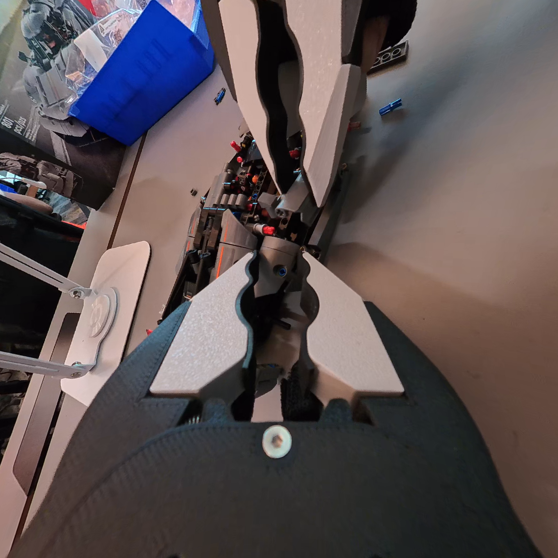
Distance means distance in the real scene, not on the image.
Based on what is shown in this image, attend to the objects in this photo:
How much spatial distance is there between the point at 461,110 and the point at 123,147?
621 millimetres

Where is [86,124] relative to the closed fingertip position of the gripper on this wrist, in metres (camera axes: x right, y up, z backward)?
(-0.383, 0.292, -0.314)

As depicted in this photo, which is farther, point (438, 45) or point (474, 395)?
point (438, 45)

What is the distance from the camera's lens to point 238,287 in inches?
4.00

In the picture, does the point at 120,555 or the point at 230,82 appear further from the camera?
the point at 230,82

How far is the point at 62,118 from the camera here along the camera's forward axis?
43.2 centimetres

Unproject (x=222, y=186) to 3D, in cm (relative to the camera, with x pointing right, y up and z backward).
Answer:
(-5.0, 8.2, -20.6)

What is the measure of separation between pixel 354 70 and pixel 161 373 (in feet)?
0.442

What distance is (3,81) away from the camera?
373 mm

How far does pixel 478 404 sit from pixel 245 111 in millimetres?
195

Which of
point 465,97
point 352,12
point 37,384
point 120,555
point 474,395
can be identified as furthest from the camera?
point 37,384

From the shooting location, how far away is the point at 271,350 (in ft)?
0.602

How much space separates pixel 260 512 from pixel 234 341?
0.043m

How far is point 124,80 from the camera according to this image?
385mm

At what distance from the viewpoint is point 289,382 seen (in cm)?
16.7

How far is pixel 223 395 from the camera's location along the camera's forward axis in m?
0.068

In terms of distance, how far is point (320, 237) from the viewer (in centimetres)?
17.4

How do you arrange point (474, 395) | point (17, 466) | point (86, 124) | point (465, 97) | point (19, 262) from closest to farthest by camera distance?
point (474, 395) < point (465, 97) < point (19, 262) < point (17, 466) < point (86, 124)

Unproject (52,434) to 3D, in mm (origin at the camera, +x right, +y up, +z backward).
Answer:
(-331, -227, -343)

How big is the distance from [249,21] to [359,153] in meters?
0.114

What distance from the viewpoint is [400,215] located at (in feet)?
0.519

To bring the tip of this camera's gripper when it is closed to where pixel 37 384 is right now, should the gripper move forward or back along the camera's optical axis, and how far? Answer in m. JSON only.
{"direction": "forward", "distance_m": 0.268}

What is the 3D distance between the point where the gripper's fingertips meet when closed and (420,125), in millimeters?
140

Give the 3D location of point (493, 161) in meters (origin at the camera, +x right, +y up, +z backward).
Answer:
(0.127, 0.069, -0.138)

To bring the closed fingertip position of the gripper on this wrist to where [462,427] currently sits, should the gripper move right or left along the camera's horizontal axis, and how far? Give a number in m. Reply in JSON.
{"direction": "right", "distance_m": 0.043}

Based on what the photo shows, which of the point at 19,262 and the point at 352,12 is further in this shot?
the point at 19,262

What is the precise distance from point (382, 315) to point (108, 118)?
606mm
